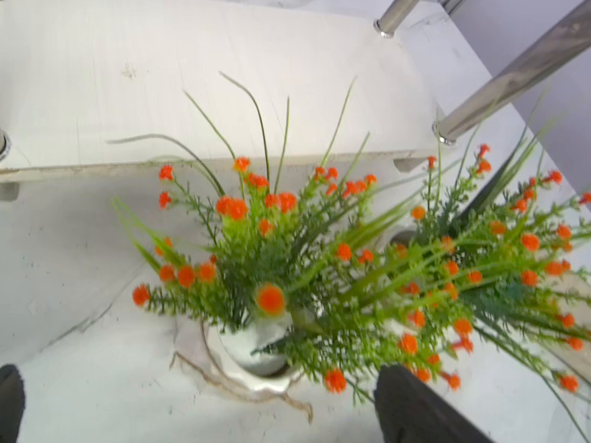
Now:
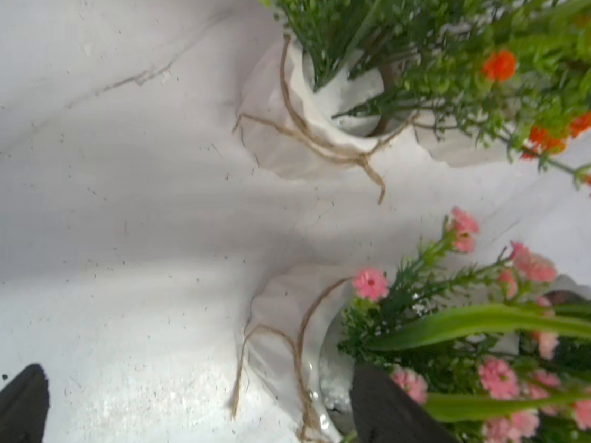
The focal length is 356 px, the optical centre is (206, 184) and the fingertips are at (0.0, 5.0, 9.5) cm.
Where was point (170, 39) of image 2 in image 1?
[109, 283]
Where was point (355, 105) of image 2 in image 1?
[268, 343]
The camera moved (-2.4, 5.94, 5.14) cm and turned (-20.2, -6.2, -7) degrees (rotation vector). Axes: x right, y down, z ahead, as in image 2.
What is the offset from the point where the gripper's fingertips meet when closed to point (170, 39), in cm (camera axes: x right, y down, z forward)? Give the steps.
In image 1: (109, 283)
Lens distortion: small, but non-square pixels can throw off triangulation
Estimated depth ≈ 25.8 cm
Right of the camera ≈ -2.6 cm
Down from the camera ≈ -9.8 cm
Offset = (right, down, depth) − fingertips = (-2.6, -9.8, 25.8) − (0.0, 5.0, 9.5) = (-2.6, -14.8, 16.3) cm
Would the fingertips close on that exact spot? no
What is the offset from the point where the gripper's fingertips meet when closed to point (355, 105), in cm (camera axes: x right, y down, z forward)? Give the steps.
In image 1: (268, 343)
Lens distortion: small, but non-square pixels can throw off triangulation
Estimated depth ≈ 20.6 cm
Right of the camera ≈ 8.6 cm
Down from the camera ≈ -4.3 cm
Offset = (right, down, depth) − fingertips = (8.6, -4.3, 20.6) − (0.0, 5.0, 9.5) = (8.6, -9.3, 11.1) cm
Would the fingertips close on that exact spot? no
